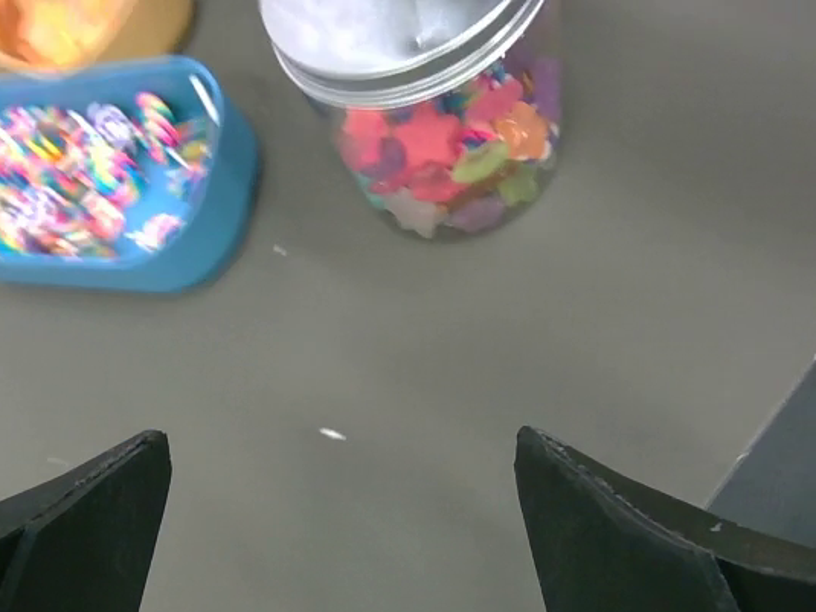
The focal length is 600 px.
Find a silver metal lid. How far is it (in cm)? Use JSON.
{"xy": [383, 54], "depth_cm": 15.5}
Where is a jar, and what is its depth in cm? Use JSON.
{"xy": [438, 92], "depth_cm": 15.9}
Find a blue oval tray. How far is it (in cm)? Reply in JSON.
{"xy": [197, 252], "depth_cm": 25.9}
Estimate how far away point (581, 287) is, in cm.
22.0
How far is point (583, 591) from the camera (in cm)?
10.6
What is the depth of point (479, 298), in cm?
23.3
